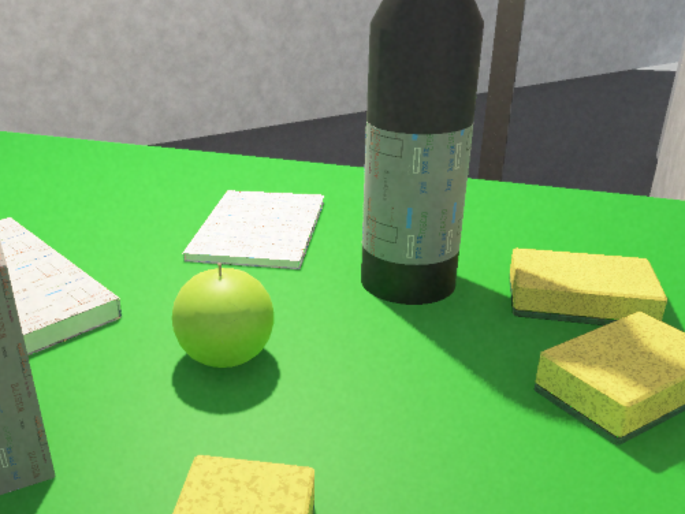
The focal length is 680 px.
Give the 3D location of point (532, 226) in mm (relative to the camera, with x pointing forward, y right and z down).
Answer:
(777, 205, -33)

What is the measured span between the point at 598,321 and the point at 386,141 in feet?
0.757

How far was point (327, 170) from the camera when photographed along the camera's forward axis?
0.937 metres

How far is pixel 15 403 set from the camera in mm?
380

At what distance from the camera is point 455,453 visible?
0.452m

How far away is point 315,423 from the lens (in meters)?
0.472

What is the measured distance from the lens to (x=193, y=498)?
36.7 cm

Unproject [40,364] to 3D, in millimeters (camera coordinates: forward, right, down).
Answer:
(520, -240, 86)

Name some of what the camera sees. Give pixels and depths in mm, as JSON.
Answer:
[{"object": "book", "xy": [257, 230], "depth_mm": 733}, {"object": "sponge", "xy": [583, 287], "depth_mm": 590}]

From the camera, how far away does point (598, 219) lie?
2.613 ft

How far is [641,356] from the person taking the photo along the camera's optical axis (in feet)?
1.633

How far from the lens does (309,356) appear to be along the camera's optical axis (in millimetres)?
543

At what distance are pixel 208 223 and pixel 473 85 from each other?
33.1 cm
